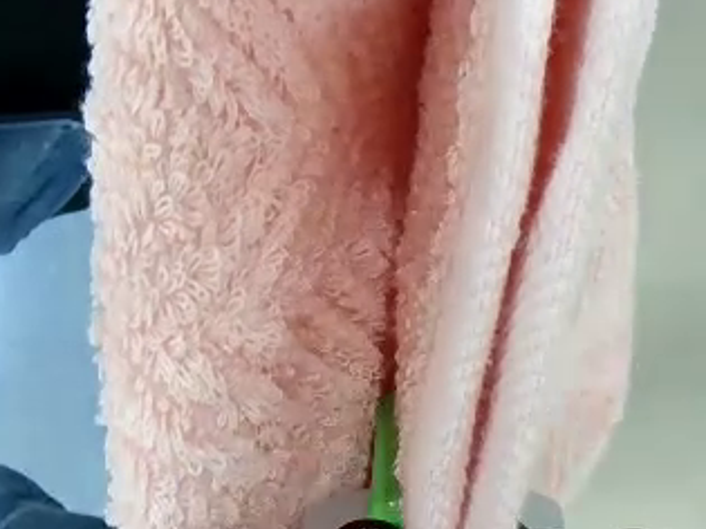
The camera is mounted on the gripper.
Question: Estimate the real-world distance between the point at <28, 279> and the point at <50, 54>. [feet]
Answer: 5.0 feet

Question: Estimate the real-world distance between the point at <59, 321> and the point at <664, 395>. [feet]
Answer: 5.5 feet

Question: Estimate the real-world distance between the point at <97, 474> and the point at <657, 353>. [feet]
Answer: 5.9 feet

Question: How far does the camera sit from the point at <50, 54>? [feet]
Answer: 1.7 feet

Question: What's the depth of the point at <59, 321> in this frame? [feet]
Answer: 6.2 feet

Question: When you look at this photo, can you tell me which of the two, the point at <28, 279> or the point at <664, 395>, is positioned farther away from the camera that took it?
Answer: the point at <28, 279>

